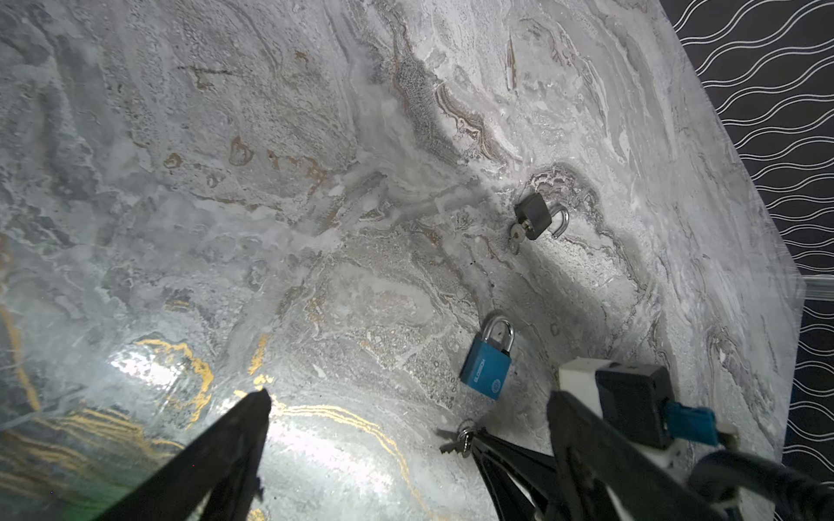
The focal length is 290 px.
<question>how far is the black padlock @ (534, 218) off the gripper centerline, left or right?
[A] left: 11.7 centimetres
[B] right: 11.7 centimetres</question>
<answer>[B] right: 11.7 centimetres</answer>
<question>Camera-to-black padlock @ (534, 218) range?
[A] 26.7 centimetres
[B] 13.6 centimetres
[C] 52.5 centimetres
[D] 6.9 centimetres</question>
<answer>[A] 26.7 centimetres</answer>
